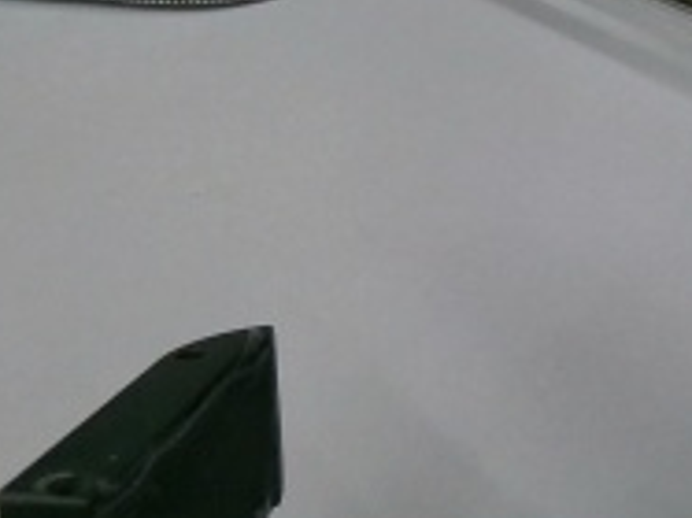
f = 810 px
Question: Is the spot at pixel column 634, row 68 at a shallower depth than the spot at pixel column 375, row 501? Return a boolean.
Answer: False

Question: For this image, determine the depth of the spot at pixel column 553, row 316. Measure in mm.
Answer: 155

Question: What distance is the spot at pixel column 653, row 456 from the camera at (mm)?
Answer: 128

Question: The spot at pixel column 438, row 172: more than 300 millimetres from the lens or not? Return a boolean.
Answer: False

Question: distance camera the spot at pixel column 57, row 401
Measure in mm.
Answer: 173

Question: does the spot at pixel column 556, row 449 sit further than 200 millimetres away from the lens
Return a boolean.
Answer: False

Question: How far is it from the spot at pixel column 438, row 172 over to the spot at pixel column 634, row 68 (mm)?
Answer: 61

